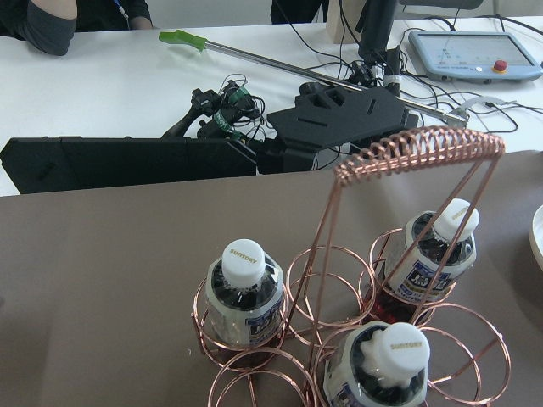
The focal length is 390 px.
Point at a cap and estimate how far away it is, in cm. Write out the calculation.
Position in the image: (243, 264)
Opposite edges: (243, 239), (243, 287)
Size in the image = 287 - 239 = 48 px
Real size ≈ 3.3 cm
Depth = focal length × real size / size in the image = 390 × 3.3 / 48 = 26.8 cm
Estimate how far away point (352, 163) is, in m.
0.188
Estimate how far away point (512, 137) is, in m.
0.867
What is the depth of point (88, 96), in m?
0.892
